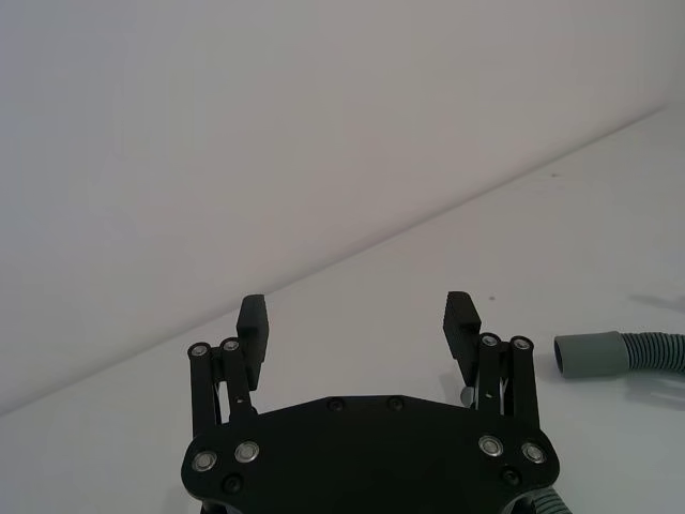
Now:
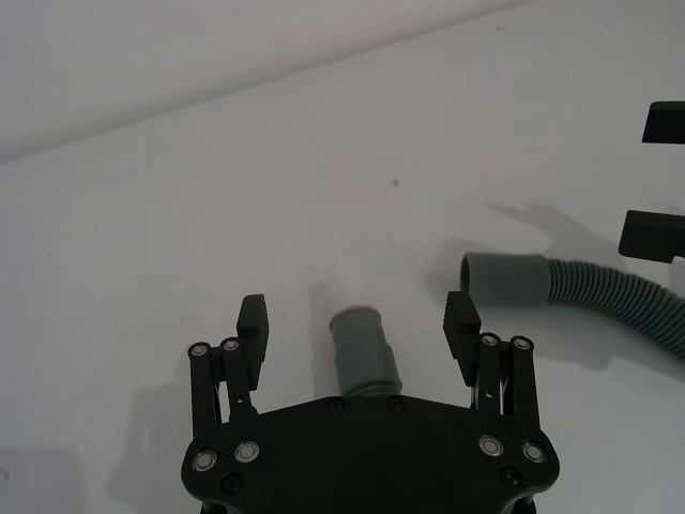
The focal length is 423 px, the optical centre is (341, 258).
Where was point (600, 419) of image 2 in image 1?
out of view
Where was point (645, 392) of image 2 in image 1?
out of view
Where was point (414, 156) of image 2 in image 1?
[502, 270]
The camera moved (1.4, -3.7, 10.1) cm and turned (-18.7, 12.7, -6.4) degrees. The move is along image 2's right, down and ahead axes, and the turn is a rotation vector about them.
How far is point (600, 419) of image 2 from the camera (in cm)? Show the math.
Same point in image 1: out of view, so can't triangulate
Estimated depth ≈ 21.7 cm
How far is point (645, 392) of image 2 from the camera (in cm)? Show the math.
Same point in image 1: out of view, so can't triangulate
Estimated depth ≈ 22.9 cm
